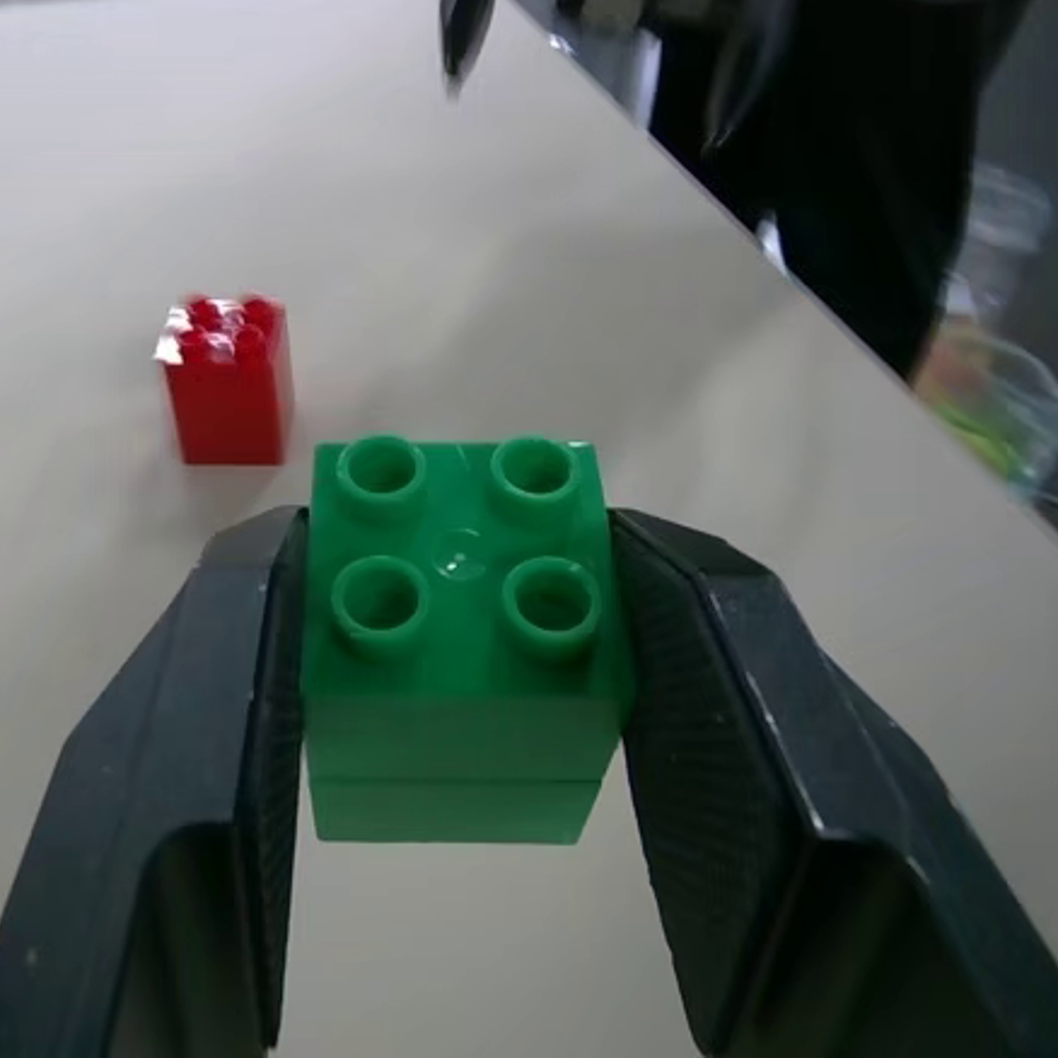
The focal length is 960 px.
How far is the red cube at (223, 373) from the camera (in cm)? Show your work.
Actual span ≈ 4.9 cm
Opposite edges: (220, 299), (227, 466)
Span in pixels = √((227 - 220)² + (466 - 299)²) = 167 px
Depth = focal length × actual span / span in pixels = 960 × 4.9 / 167 = 28.2 cm
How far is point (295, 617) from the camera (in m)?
0.085
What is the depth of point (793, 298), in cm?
33.7
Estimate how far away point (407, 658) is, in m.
0.088
